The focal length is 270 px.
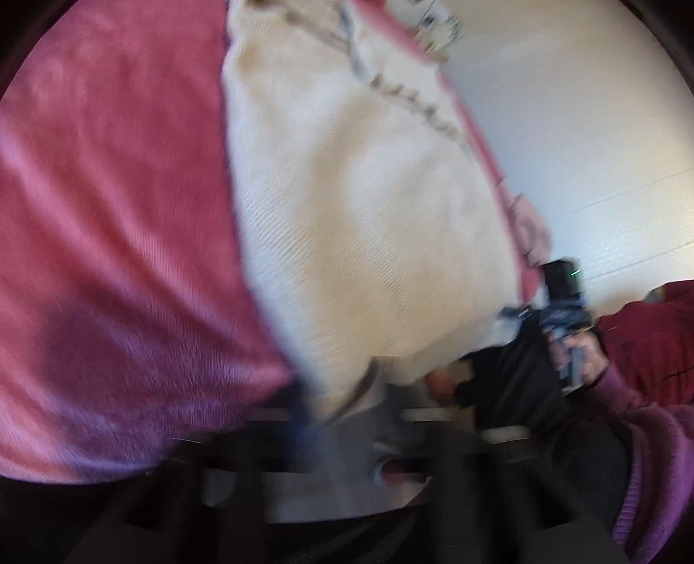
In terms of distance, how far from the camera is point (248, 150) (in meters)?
0.106

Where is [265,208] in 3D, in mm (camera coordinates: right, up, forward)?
(-34, 35, 107)

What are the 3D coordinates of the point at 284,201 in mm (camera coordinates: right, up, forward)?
(-27, 39, 111)

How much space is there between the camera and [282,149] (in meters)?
0.116

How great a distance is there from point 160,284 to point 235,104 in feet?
0.323

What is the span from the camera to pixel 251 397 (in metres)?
0.099

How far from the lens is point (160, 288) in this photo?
3.18 inches

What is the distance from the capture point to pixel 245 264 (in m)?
0.102

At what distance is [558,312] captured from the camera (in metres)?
0.251

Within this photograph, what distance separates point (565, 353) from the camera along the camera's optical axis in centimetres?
28.1

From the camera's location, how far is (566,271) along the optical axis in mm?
273

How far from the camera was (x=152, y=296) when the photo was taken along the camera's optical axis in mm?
82

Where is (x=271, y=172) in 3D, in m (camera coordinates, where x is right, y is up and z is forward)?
(-0.034, 0.054, 0.110)
